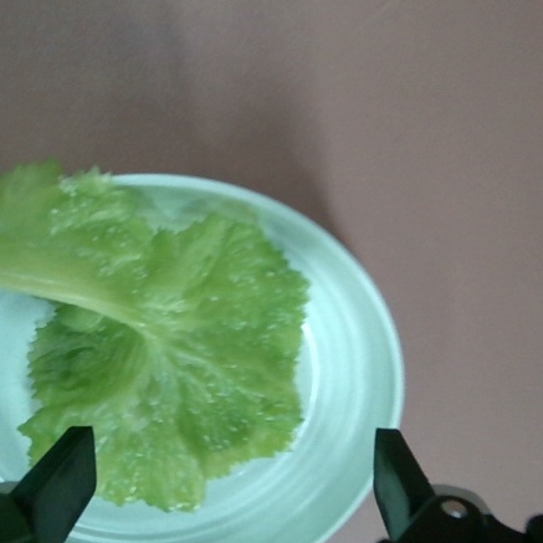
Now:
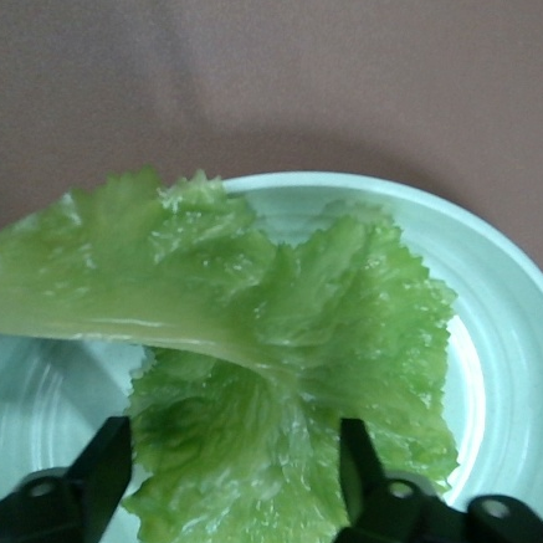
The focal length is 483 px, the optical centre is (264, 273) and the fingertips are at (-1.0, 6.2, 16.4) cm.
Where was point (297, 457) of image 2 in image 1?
[168, 402]
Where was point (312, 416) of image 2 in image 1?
[180, 369]
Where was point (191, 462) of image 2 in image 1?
[79, 398]
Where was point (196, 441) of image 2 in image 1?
[86, 383]
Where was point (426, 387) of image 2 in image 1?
[282, 356]
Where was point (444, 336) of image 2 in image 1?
[300, 317]
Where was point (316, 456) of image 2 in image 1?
[185, 404]
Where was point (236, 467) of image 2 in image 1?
[111, 402]
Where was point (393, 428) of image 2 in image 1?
[247, 385]
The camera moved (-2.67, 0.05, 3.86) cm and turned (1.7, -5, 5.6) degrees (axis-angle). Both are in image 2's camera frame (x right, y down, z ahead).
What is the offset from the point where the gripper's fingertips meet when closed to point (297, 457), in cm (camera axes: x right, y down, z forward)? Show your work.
Match in image 1: (168, 402)
Lens distortion: small
Corrected for the turn = (168, 402) rotated by (-1.7, 5, -5.6) degrees = (224, 422)
Shift in x = 224 - 297 = -73 px
Pixels from centre = 224 - 264 = -40 px
Depth = (focal length * move right - pixels from centre * move ahead) / shift = (483 * (-2.67) - (-40) * 3.86) / (-73) = (-1289.61 - (-154.4)) / (-73) = -1135.21 / (-73) = 15.6 cm
Right of the camera = (x - centre x) * depth / focal length = (297 - 264) * 15.6 / 483 = 1.1 cm
Down from the camera = (y - centre y) * depth / focal length = (457 - 273) * 15.6 / 483 = 5.9 cm
From the fingertips = (right, down, depth) - fingertips = (1.1, 5.9, 15.6) - (-1.0, 6.2, 16.4) = (2.1, -0.3, -0.8) cm
Would the fingertips close on that exact spot? maybe
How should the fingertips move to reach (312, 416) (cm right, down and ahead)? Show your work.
Match in image 1: (180, 369)
Lens distortion: small
Corrected for the turn = (180, 369) rotated by (-1.7, 5, -5.6) degrees = (233, 389)
Shift in x = 233 - 312 = -79 px
Pixels from centre = 233 - 264 = -31 px
Depth = (focal length * move right - pixels from centre * move ahead) / shift = (483 * (-2.67) - (-31) * 3.86) / (-79) = (-1289.61 - (-119.66)) / (-79) = -1169.95 / (-79) = 14.8 cm
Right of the camera = (x - centre x) * depth / focal length = (312 - 264) * 14.8 / 483 = 1.5 cm
Down from the camera = (y - centre y) * depth / focal length = (416 - 273) * 14.8 / 483 = 4.4 cm
From the fingertips = (right, down, depth) - fingertips = (1.5, 4.4, 14.8) - (-1.0, 6.2, 16.4) = (2.5, -1.8, -1.6) cm
Would the fingertips close on that exact spot? no
